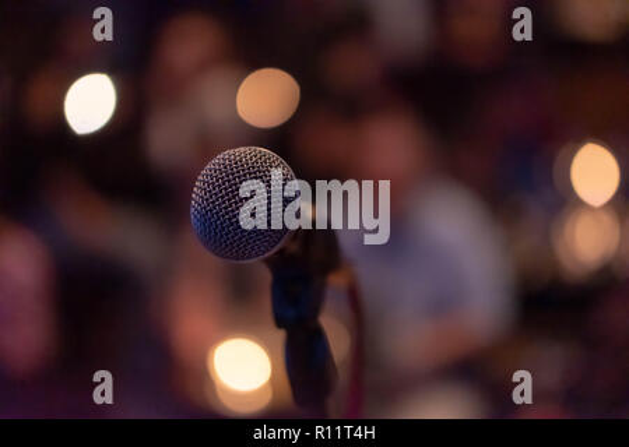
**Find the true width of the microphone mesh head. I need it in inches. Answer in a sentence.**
Edge to edge, the microphone mesh head spans 2.0 inches.

